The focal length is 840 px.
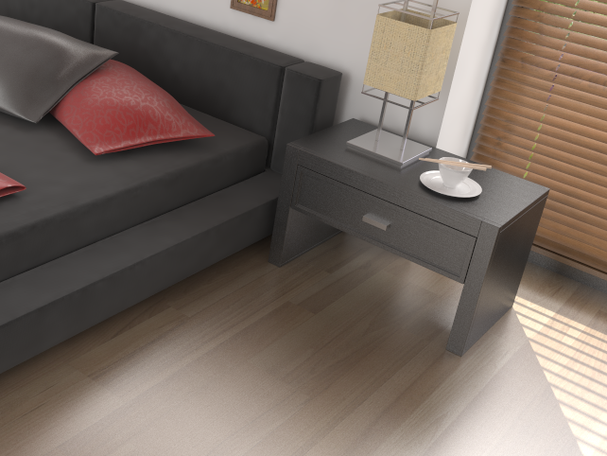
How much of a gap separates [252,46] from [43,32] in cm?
73

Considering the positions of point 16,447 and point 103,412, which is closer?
point 16,447

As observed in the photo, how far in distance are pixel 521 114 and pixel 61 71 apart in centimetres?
156

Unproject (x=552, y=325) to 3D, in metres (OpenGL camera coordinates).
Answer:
(0.78, -0.31, -2.71)

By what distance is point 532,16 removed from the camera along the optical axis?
278 centimetres

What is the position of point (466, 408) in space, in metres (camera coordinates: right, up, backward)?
(0.43, -0.47, -2.26)

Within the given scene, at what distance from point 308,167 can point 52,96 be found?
889 mm

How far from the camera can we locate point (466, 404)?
7.45 ft

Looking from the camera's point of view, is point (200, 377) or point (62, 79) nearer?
point (200, 377)

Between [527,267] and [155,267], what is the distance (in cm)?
140

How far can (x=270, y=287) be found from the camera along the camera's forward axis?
104 inches

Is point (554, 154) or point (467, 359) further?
point (554, 154)

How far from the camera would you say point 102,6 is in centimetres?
321

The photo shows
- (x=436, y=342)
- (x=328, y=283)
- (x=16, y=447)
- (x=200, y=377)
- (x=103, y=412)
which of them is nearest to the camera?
(x=16, y=447)

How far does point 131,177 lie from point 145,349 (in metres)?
0.53

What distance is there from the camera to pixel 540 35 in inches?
110

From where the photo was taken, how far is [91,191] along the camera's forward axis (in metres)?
2.34

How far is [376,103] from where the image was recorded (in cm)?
288

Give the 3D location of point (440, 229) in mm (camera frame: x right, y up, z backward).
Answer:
(381, -4, -2384)

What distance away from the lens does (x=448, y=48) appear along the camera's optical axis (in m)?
2.52

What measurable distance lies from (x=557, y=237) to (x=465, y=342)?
0.72 meters

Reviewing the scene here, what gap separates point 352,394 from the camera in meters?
2.22

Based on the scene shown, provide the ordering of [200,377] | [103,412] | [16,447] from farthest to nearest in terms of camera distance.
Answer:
[200,377], [103,412], [16,447]
